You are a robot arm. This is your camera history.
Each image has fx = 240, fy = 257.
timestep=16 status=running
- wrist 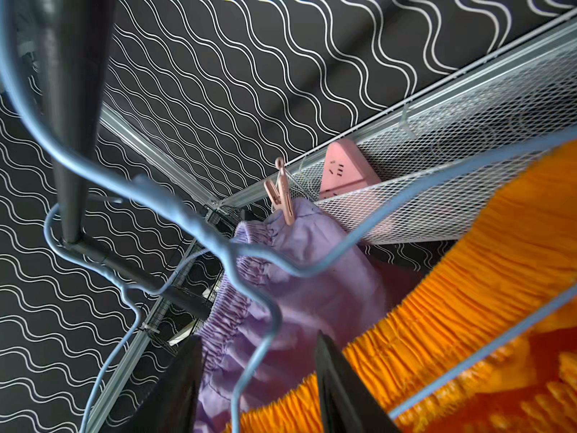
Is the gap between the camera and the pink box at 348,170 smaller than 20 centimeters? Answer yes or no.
no
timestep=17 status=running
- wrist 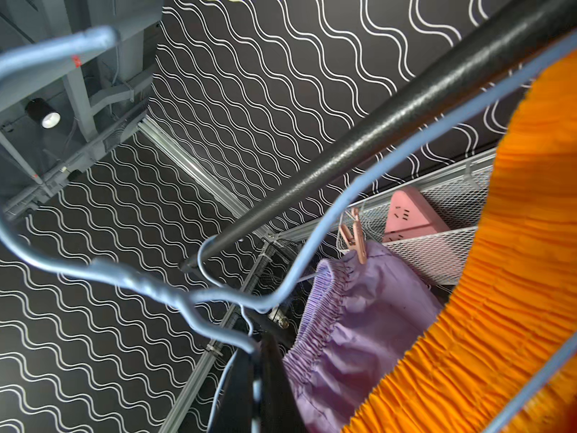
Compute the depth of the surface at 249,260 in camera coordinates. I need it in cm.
79.3
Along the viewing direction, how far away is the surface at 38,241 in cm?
49.1
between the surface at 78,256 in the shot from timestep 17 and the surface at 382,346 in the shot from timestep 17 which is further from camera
surface at 78,256 in the shot from timestep 17
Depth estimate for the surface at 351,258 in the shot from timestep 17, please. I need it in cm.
35.4
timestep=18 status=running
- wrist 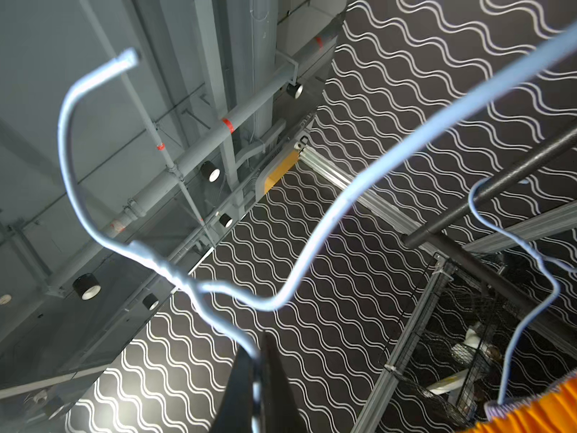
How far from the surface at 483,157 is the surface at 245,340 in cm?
64.8
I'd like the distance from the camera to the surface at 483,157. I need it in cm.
55.3
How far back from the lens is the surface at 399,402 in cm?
64.1
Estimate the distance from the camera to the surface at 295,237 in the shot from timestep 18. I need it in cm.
75.7
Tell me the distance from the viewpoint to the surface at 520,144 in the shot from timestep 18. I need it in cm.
50.0
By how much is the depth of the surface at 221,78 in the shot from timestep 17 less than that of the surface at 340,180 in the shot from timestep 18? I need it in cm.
34.8
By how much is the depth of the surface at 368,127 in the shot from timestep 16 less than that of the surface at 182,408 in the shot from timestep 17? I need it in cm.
23.6
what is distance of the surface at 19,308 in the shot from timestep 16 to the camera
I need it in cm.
42.8
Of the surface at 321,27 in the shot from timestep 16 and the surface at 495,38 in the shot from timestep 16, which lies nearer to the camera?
surface at 495,38 in the shot from timestep 16
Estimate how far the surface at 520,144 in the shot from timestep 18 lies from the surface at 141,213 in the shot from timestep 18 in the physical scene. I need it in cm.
229.4
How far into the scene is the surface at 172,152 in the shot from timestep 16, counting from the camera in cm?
62.9
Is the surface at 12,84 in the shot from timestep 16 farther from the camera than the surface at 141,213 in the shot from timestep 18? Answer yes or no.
no
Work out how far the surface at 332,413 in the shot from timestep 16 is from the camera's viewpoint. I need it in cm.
8.1
